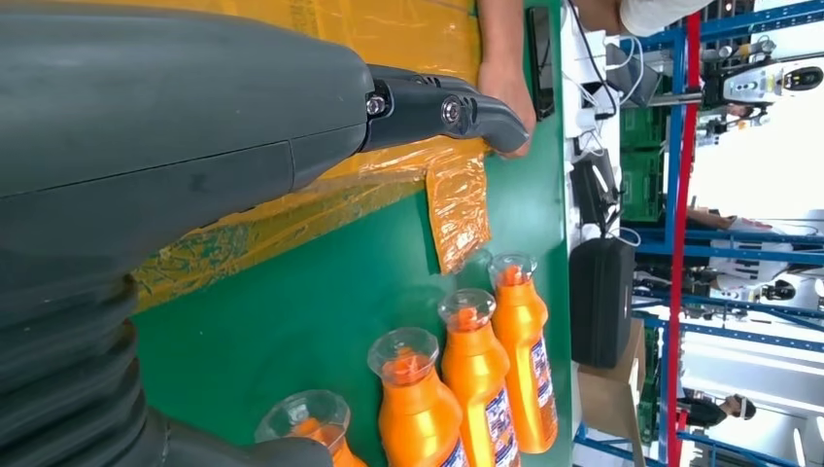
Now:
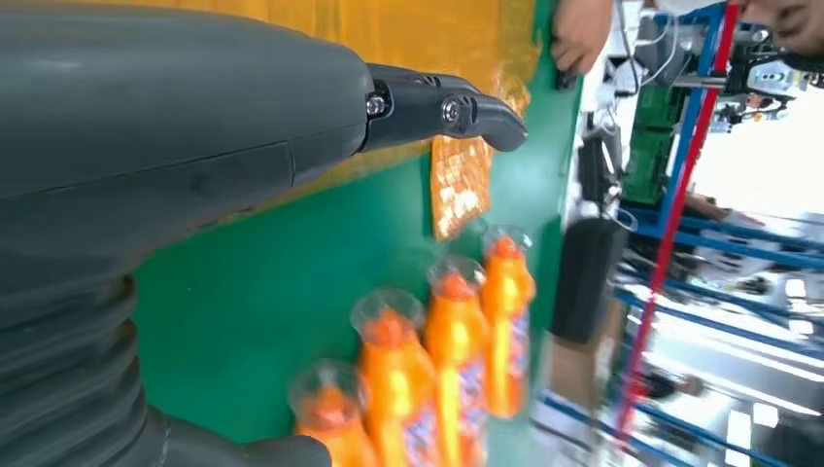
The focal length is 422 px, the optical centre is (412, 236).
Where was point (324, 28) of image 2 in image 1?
hidden
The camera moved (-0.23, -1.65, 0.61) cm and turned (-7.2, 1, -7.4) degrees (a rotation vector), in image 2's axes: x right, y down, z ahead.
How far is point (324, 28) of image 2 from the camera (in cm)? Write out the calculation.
In image 1: hidden, so can't triangulate
Depth by eye ≈ 29.0 cm
